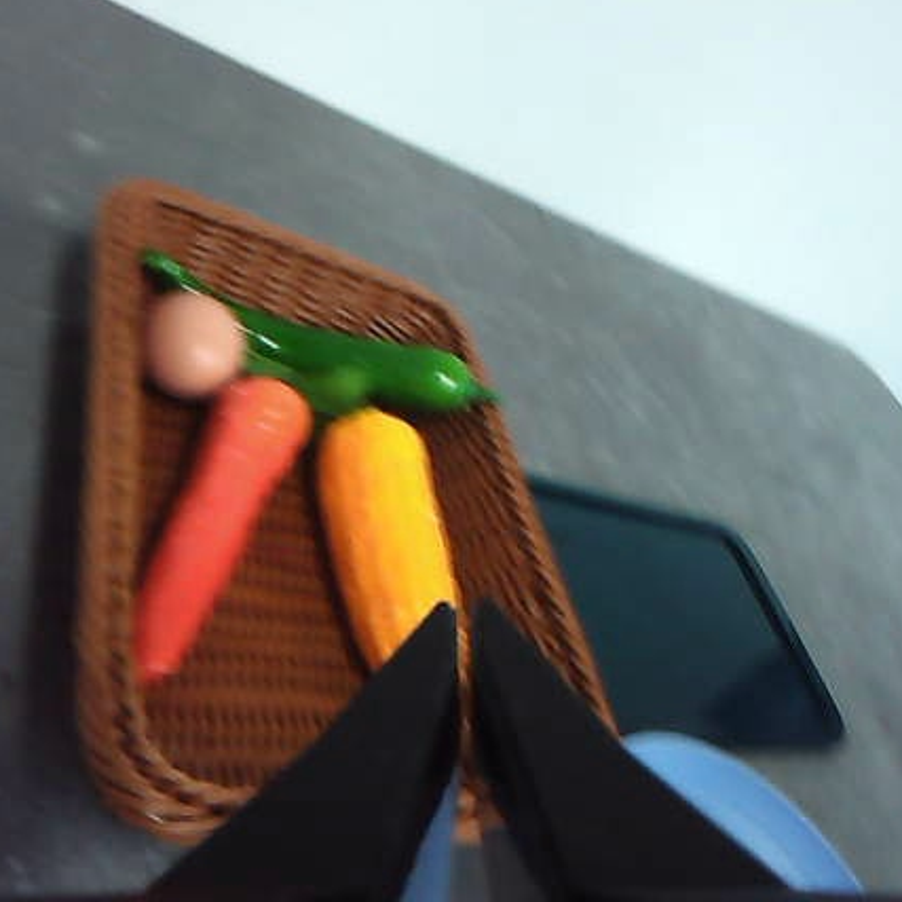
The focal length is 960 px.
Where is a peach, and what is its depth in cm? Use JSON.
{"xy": [195, 343], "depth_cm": 40.2}
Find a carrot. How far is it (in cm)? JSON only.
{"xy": [216, 520], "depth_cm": 34.9}
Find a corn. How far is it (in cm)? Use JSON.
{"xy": [383, 529], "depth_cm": 38.0}
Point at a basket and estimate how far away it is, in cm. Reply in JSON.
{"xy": [123, 520], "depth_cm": 29.7}
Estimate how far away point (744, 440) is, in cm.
81.3
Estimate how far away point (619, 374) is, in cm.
75.3
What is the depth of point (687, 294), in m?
0.996
